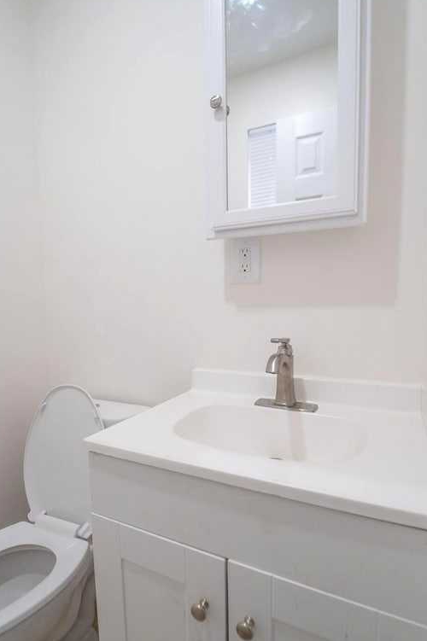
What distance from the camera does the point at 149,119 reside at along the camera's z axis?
1.14 metres

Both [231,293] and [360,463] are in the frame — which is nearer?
[360,463]

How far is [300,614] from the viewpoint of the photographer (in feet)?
1.74

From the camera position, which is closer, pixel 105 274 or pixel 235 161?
pixel 235 161

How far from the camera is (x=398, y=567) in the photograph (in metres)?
0.47

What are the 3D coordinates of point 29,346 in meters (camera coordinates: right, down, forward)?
(-0.71, 0.10, 1.33)

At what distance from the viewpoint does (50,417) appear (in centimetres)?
110

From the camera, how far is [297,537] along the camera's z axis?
53cm

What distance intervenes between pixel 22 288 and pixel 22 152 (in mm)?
497

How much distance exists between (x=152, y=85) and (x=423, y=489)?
4.05 ft

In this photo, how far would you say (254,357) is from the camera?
3.35 feet

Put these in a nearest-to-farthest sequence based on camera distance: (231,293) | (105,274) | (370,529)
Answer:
(370,529), (231,293), (105,274)

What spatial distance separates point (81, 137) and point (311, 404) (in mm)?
1164

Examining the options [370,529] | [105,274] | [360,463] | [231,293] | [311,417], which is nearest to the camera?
[370,529]

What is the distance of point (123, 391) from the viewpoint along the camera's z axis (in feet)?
4.03

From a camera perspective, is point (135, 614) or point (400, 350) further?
point (400, 350)

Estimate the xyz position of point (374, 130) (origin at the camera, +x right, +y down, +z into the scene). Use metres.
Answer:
(0.37, -0.43, 0.87)

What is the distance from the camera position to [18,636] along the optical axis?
707 mm

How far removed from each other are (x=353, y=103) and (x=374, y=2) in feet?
0.86

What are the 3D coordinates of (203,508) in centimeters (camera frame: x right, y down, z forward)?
(-2, 33, 60)

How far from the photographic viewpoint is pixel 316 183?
0.88 m

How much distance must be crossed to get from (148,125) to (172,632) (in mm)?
1309

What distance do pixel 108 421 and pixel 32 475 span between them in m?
0.34
